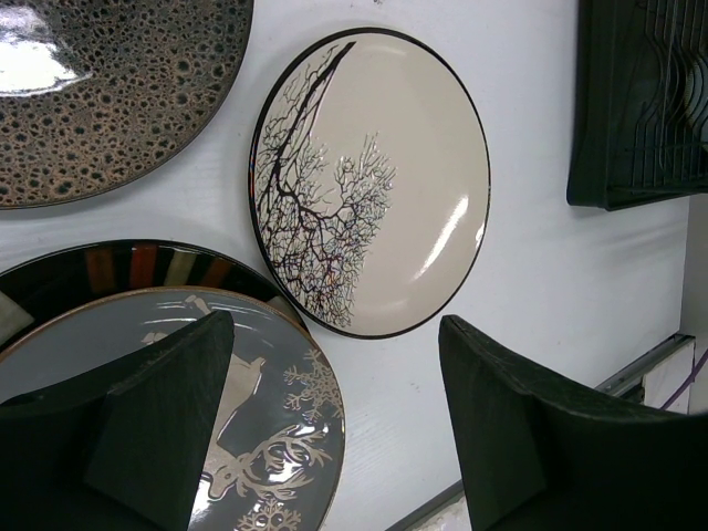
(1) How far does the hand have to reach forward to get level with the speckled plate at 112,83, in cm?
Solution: That'd be 12 centimetres.
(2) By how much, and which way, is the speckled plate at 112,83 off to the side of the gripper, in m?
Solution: Estimate: 0.11 metres to the left.
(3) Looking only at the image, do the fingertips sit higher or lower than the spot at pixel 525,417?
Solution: The fingertips are higher in the image.
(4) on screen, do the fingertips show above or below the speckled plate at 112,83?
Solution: The fingertips appear below the speckled plate at 112,83 in the image.
